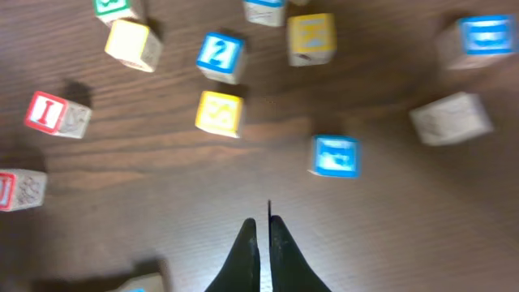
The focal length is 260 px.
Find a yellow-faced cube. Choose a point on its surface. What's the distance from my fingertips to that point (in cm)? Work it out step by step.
Where the fingertips would meet: at (256, 241), depth ≈ 9.5 cm
Yellow-faced cube: at (220, 109), depth ≈ 20.6 cm
Ahead = object depth − fingertip depth = 20.6 − 9.5 = 11.1 cm
Right of the fingertips ≈ -2.8 cm
Down from the fingertips ≈ -6.3 cm
Distance = √(ahead² + right² + down²) = √(11.1² + (-2.8)² + (-6.3)²) = 13.1 cm
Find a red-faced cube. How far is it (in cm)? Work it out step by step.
Position in the image: (58, 117)
Opposite edges: (52, 134), (63, 99)
Size in the image = √((63 − 52)² + (134 − 99)²) = 37 px
Physical size ≈ 3.0 cm
Depth = focal length × physical size ÷ size in the image = 260 × 3.0 ÷ 37 = 21.1 cm
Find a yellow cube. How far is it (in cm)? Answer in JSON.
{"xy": [312, 37], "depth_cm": 20.7}
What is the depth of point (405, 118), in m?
0.227
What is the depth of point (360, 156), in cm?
22.6
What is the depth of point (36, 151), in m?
0.247
